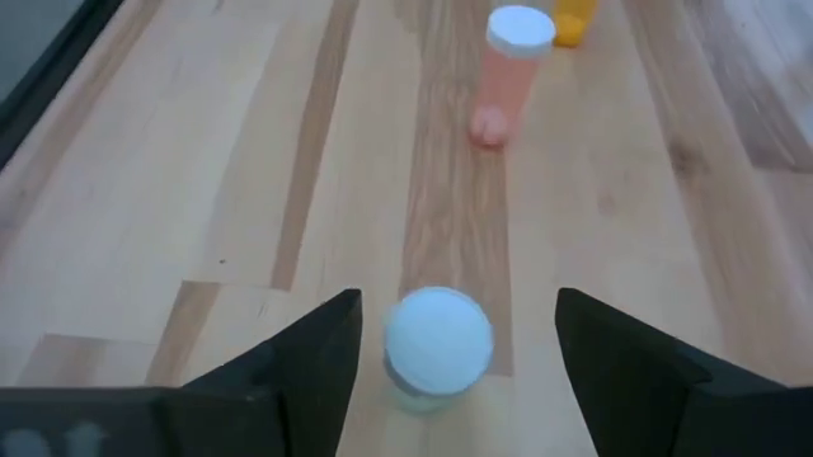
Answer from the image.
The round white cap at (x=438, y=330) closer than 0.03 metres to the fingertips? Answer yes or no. Yes
